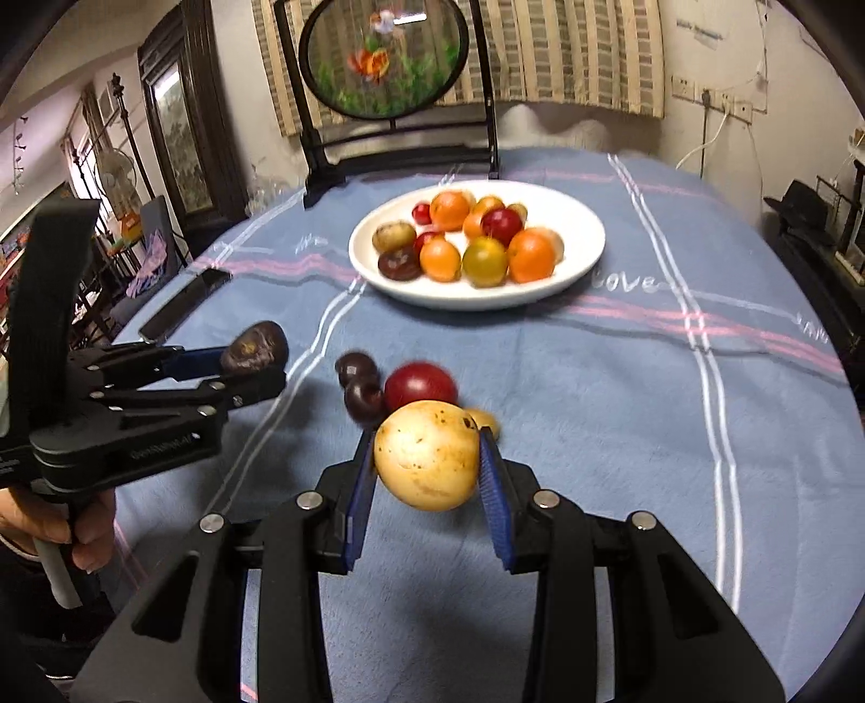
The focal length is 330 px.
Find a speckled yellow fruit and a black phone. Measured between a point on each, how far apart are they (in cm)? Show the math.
Speckled yellow fruit: pixel (427, 445), depth: about 9.7 cm
Black phone: pixel (208, 282), depth: about 39.7 cm
Gap in the image plane: about 34.1 cm
Depth gap = 39.7 - 9.7 = 30.0 cm
Total distance = sqrt(gap in the image plane^2 + depth gap^2) = sqrt(34.1^2 + 30.0^2) = 45.4 cm
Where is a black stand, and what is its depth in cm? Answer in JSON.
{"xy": [325, 174], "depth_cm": 57.1}
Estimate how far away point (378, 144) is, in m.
1.122
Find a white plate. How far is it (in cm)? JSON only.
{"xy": [557, 211], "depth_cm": 33.6}
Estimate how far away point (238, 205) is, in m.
1.344
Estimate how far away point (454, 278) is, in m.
0.285
